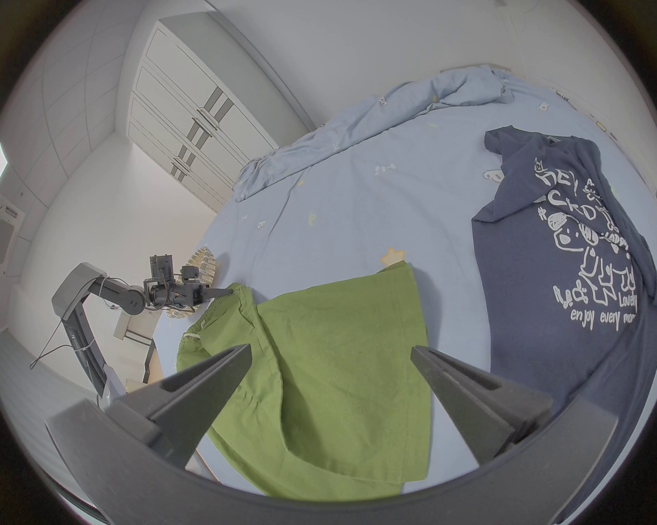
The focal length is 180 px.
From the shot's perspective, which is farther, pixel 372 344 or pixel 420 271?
pixel 420 271

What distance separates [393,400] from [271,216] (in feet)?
1.785

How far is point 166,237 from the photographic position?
1.877 metres

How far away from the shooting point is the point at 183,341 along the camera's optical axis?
12.33 inches

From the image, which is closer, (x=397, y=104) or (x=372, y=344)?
(x=372, y=344)

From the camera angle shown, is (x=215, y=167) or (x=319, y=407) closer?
(x=319, y=407)

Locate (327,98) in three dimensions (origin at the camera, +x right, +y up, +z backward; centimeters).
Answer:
(-0.1, 134.8, -113.2)

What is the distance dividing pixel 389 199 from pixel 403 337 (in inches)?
9.15

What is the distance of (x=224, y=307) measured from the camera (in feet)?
1.146

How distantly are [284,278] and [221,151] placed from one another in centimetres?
158.5

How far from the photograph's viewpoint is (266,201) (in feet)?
2.123

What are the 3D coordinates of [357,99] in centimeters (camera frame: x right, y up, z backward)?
(23.0, 129.1, -108.9)

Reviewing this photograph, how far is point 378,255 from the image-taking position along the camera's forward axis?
0.248m

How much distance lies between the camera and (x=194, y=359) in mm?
286

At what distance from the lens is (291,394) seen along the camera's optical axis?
0.193m

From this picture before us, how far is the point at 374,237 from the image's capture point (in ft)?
0.883

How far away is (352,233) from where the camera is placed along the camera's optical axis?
0.297 m

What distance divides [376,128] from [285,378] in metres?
0.678

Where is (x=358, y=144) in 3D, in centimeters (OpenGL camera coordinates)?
(10.0, 38.4, -50.6)

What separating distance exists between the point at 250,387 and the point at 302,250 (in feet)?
0.847

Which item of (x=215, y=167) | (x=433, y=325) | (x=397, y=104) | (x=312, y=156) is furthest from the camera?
(x=215, y=167)

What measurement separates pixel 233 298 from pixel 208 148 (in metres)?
1.644

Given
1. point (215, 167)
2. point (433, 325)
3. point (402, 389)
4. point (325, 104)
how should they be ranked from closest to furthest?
point (402, 389)
point (433, 325)
point (325, 104)
point (215, 167)
